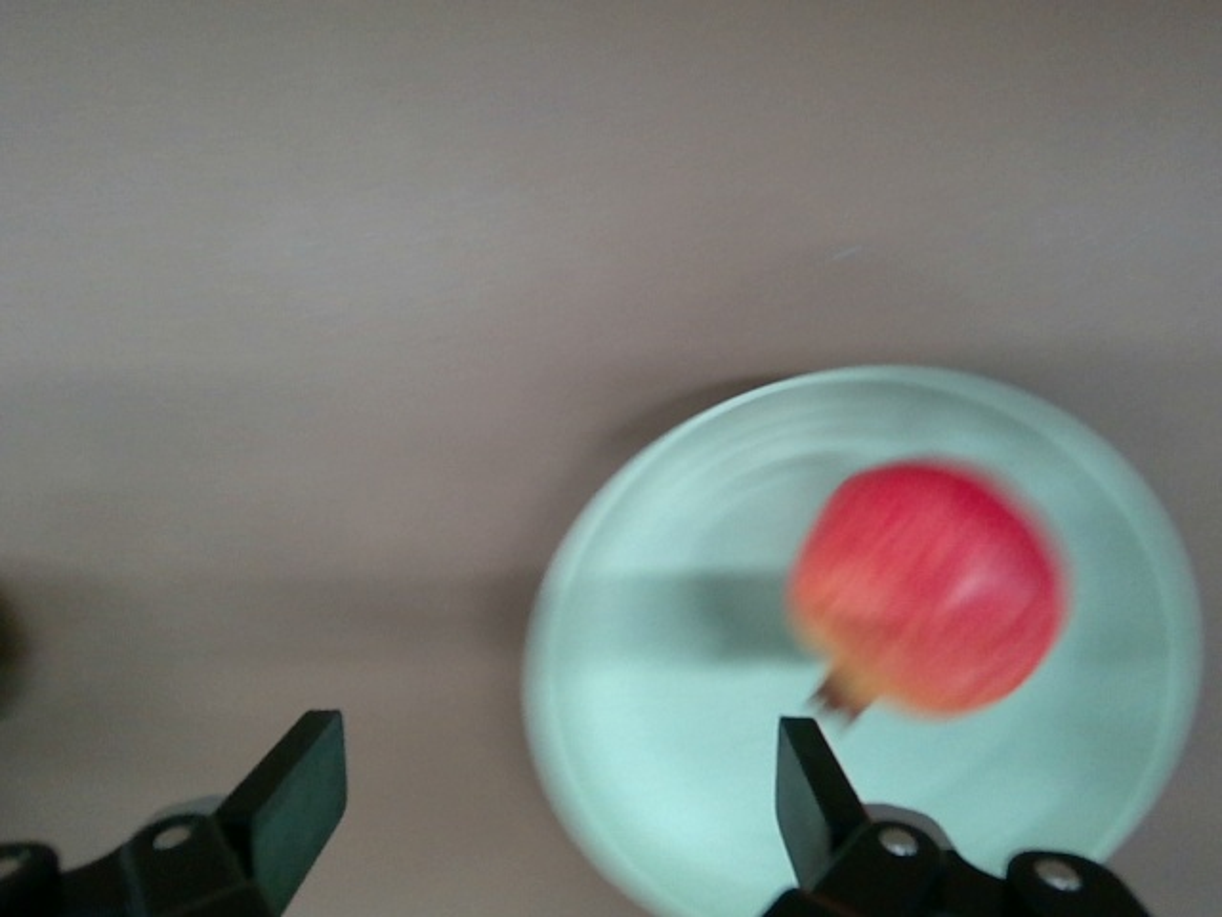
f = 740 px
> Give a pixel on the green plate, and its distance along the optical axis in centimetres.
(650, 763), 29 cm
